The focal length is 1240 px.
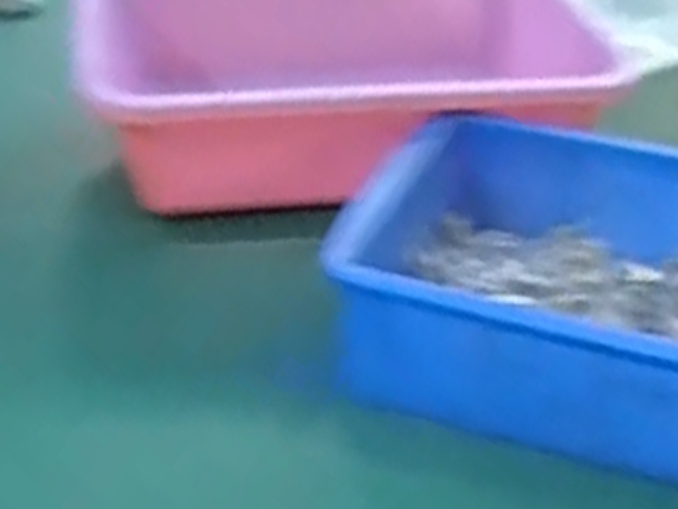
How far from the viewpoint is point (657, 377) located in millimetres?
488

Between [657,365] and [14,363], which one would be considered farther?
[14,363]

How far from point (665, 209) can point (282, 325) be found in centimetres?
20.2

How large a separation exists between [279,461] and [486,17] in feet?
1.307

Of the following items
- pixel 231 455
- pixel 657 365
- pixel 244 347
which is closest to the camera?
pixel 657 365

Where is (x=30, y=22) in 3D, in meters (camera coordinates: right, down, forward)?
(-0.237, -0.178, 0.948)

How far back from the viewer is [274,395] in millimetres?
579

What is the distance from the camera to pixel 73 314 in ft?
2.028

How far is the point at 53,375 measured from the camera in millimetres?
571

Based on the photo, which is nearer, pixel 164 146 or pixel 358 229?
pixel 358 229

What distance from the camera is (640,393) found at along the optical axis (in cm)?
49.2

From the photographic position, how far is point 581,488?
1.701ft

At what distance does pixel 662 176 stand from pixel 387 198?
148 millimetres

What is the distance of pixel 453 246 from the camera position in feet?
2.131

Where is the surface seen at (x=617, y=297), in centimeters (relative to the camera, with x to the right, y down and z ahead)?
(13.2, 2.0, 58.7)

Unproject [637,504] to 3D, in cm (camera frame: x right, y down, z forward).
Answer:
(12.2, 10.2, 50.9)

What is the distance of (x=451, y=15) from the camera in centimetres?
82.1

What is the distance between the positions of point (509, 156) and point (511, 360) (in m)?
0.162

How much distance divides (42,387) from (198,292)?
113 mm

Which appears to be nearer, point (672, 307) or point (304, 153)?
point (672, 307)

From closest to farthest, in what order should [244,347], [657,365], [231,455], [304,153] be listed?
[657,365] → [231,455] → [244,347] → [304,153]

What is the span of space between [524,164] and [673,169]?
7.4 centimetres

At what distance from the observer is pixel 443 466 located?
537 mm
